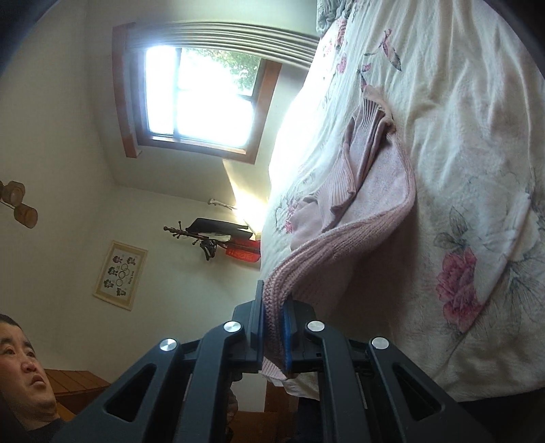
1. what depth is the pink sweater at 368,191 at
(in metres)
Looks like 0.338 m.
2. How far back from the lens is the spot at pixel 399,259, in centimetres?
Around 23.9 cm.
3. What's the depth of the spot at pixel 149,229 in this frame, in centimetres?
271.7 cm or so.
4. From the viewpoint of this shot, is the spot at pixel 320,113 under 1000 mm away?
Yes
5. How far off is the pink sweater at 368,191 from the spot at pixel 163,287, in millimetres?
Straight line: 2726 mm.
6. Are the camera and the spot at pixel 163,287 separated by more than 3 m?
No
